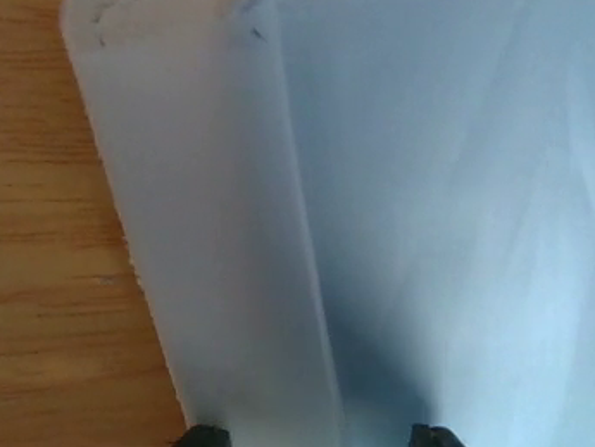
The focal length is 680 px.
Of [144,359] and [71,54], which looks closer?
[71,54]

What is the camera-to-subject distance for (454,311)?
3.51 inches

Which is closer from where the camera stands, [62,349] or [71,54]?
[71,54]

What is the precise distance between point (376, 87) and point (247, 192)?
0.73 inches

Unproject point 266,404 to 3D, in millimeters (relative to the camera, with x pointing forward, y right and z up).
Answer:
(91, -4, -24)

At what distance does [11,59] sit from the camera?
0.07 metres

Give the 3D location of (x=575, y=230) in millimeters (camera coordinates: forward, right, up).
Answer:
(88, 37, -1)

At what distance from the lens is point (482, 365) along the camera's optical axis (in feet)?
0.31

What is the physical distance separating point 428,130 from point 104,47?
1.44 inches

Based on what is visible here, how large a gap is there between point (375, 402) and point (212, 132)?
4.5 cm

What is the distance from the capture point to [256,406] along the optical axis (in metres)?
0.09

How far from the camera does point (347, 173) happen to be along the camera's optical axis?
0.255 ft

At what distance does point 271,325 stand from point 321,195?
0.060 ft

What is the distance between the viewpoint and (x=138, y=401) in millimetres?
96

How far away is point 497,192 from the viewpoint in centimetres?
8.3

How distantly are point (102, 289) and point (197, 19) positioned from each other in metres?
0.04

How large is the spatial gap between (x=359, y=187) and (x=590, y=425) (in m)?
0.06

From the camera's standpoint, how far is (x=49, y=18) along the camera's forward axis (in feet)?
0.24

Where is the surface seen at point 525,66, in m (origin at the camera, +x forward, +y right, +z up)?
(0.077, 0.026, 0.018)

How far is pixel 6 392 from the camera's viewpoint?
9.1 cm
